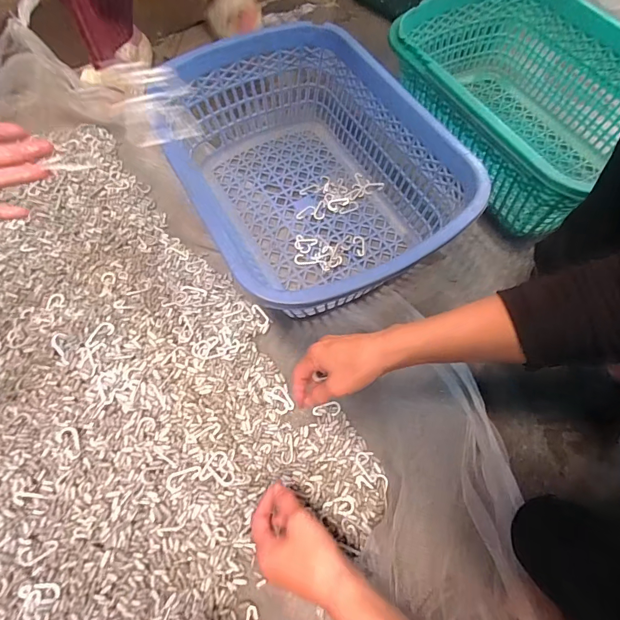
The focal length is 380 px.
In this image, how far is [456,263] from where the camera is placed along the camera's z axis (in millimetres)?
589

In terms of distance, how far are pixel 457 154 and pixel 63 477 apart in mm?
598

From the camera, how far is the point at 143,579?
0.401 meters

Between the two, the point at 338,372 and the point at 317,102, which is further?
the point at 317,102

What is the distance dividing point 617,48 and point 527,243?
33.9cm

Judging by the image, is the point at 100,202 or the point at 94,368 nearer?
the point at 94,368

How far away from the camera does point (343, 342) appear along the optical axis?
14.89 inches

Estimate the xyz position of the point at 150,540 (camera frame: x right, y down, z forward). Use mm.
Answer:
(-162, 233, 406)

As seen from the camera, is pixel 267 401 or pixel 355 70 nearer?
pixel 267 401

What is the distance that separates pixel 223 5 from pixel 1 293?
635 mm

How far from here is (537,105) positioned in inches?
27.08

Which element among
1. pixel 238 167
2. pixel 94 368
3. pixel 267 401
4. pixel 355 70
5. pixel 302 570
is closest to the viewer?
pixel 302 570

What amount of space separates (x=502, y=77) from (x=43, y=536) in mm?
1017

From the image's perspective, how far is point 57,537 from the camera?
0.416m

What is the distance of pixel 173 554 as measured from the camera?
416mm

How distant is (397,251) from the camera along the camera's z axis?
59.5cm

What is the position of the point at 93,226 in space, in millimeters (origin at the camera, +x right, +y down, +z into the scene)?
(-339, -133, 598)

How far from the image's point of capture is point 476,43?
0.683 metres

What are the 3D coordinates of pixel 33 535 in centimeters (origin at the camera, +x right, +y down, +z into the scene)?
(-28.5, 23.1, 41.6)

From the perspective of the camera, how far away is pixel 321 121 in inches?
27.40

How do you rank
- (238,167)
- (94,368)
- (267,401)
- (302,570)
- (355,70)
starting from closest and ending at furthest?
(302,570) → (94,368) → (267,401) → (355,70) → (238,167)

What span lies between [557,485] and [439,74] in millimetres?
560

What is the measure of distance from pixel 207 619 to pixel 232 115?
2.294ft
